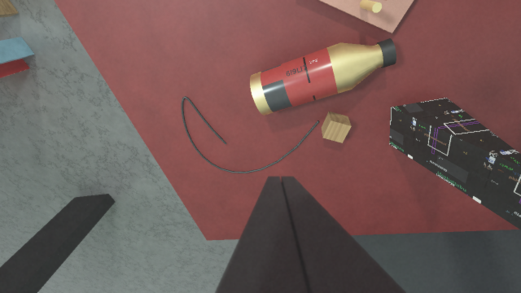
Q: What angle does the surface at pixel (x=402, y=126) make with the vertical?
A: About 22°
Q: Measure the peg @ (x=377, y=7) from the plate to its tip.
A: About 0.056 metres
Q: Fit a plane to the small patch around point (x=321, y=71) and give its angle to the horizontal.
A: About 26°
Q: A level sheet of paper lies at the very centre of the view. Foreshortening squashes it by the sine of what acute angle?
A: About 54°
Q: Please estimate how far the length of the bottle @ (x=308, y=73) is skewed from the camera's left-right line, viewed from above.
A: About 22°
